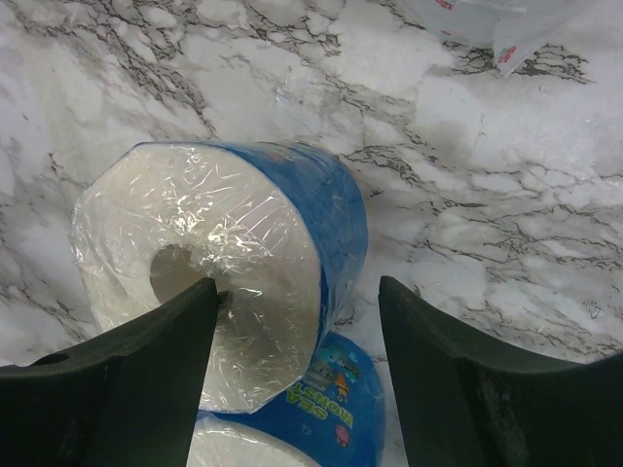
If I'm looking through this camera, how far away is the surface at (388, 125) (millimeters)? The depth is 210 mm.
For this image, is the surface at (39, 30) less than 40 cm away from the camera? Yep.
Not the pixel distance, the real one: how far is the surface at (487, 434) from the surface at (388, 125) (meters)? Looks like 0.177 m.
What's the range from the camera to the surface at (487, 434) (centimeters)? It's 6.1 cm away.
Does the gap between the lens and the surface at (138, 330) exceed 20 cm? Nope.
